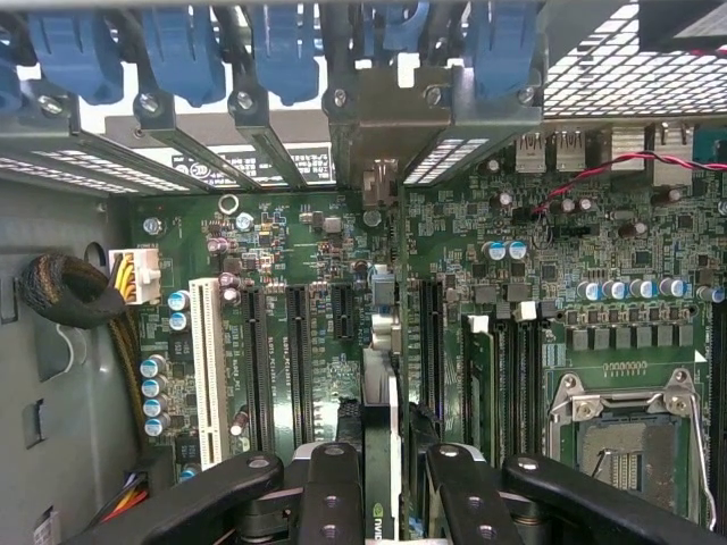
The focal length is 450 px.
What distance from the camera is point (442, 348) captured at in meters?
0.209

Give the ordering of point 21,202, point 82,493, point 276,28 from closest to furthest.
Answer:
point 276,28, point 21,202, point 82,493

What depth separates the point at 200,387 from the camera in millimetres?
197

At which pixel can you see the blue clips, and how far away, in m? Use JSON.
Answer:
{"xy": [285, 51], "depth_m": 0.082}

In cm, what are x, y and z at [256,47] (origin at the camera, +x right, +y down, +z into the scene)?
(-2.0, -4.3, 8.2)

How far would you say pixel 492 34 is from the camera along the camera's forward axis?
0.083 metres

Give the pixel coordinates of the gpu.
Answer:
(383, 342)

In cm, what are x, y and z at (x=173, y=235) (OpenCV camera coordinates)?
(-8.6, -1.9, 20.3)

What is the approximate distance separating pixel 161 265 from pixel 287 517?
5.74 inches

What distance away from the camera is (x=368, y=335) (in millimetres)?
209

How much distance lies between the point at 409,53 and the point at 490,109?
0.021m

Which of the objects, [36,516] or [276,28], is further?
[36,516]

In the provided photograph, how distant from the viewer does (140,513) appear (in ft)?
0.262

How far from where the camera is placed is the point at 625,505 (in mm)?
82

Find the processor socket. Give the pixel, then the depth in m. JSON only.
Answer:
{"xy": [625, 426], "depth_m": 0.216}

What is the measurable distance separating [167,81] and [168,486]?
0.594 ft

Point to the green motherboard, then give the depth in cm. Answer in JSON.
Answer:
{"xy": [545, 285], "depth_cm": 21.1}

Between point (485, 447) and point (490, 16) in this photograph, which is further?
point (485, 447)

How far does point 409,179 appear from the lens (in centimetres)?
18.0

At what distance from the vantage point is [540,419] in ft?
0.703
